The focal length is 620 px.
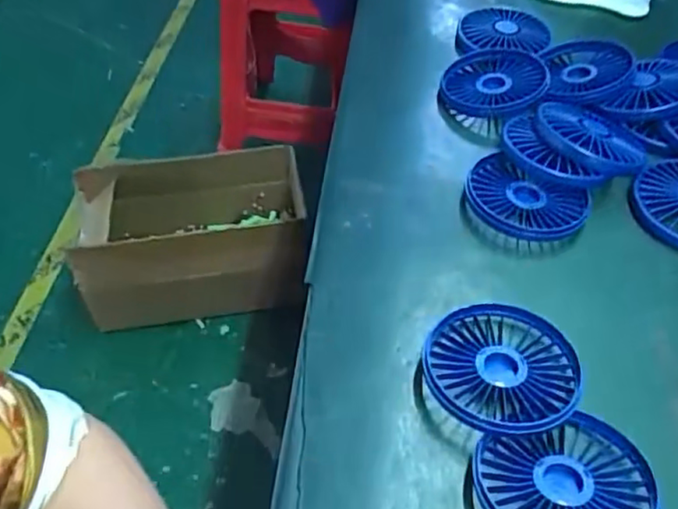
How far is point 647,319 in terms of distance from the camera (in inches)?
15.03

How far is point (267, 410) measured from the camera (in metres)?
1.109

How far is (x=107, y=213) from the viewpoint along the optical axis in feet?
3.858

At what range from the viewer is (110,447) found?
0.314m

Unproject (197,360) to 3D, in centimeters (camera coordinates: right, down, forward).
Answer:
(-26.4, 19.9, 116.8)

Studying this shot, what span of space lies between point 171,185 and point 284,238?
0.247 meters

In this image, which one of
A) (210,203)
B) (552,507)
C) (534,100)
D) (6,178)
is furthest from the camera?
(6,178)

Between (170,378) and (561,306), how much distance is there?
905mm

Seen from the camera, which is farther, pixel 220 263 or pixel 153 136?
pixel 153 136

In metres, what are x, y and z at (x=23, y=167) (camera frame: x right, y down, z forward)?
(-0.676, -0.185, 1.361)

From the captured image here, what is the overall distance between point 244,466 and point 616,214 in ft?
2.654

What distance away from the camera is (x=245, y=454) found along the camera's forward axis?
1.063 m

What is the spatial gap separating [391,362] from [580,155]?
8.41 inches

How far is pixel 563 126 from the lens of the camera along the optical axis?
0.464 metres

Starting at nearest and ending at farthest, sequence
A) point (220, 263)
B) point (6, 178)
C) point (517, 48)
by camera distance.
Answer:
1. point (517, 48)
2. point (220, 263)
3. point (6, 178)

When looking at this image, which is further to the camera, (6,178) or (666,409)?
(6,178)

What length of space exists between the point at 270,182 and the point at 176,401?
1.490 feet

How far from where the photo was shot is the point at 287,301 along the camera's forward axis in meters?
1.211

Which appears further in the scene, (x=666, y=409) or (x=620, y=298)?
(x=620, y=298)

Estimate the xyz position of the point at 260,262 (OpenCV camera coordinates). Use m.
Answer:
(-0.136, 0.014, 1.085)

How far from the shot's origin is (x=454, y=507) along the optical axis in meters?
0.316

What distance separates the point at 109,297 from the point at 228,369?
24.8cm

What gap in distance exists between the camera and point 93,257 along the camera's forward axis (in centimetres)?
100.6
